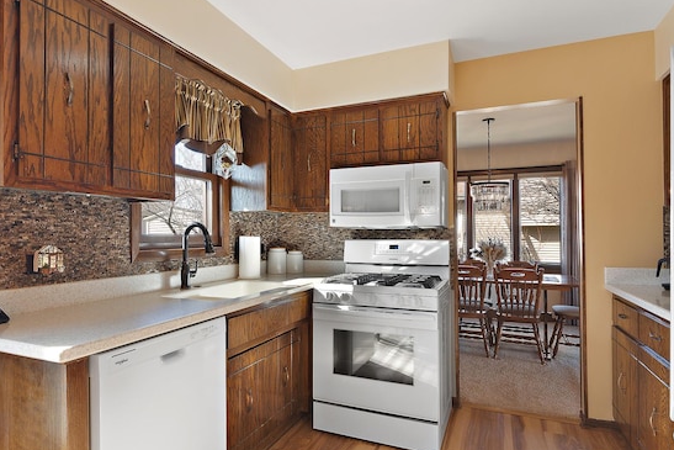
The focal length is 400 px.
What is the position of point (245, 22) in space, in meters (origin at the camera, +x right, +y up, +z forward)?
(-0.56, 1.23, 2.49)

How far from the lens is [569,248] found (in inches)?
219

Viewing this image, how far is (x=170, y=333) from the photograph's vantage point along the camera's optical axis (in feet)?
4.96

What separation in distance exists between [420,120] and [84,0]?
2.00 meters

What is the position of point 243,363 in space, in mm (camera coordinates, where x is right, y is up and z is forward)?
(-472, -694, 2005)

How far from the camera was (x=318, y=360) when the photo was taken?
2.51 metres

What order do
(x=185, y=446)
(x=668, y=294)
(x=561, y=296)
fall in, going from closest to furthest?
1. (x=185, y=446)
2. (x=668, y=294)
3. (x=561, y=296)

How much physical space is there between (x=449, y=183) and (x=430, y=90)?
65cm

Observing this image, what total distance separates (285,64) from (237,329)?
81.3 inches

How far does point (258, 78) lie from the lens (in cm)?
272

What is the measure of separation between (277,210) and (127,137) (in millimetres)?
1291

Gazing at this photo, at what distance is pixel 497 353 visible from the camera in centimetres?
412

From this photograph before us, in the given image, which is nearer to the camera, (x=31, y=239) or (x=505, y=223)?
(x=31, y=239)

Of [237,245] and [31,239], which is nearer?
[31,239]

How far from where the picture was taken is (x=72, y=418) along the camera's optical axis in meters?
1.18

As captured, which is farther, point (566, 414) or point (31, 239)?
point (566, 414)

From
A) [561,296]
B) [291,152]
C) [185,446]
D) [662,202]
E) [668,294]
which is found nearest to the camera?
[185,446]

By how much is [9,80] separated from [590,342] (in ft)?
10.7

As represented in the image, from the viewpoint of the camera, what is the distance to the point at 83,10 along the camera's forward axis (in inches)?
62.9

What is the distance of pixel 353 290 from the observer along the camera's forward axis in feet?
7.94

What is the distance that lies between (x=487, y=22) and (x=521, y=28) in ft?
0.82

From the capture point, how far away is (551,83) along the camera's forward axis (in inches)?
110

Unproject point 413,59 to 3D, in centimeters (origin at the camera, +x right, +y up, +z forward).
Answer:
(52, 113, 281)
